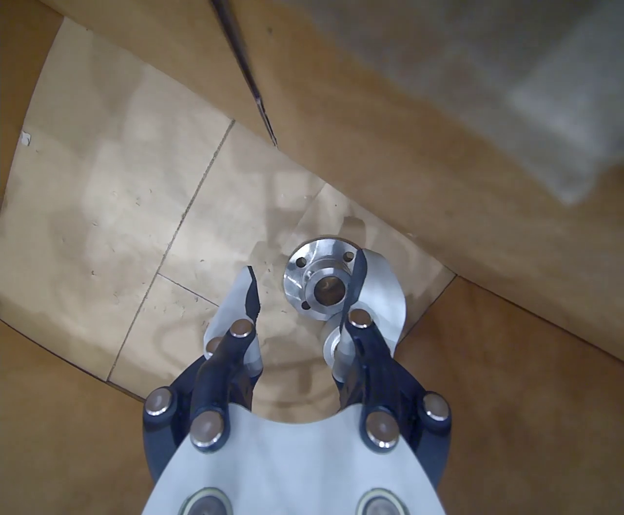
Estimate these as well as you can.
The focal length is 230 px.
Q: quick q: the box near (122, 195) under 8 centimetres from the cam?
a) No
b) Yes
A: a) No
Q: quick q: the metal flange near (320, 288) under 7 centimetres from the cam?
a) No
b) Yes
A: a) No
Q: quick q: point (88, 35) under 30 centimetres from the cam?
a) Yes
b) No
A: a) Yes
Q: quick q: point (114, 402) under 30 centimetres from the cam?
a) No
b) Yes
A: b) Yes
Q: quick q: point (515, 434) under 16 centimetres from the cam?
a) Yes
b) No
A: a) Yes
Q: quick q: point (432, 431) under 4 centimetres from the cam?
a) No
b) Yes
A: a) No
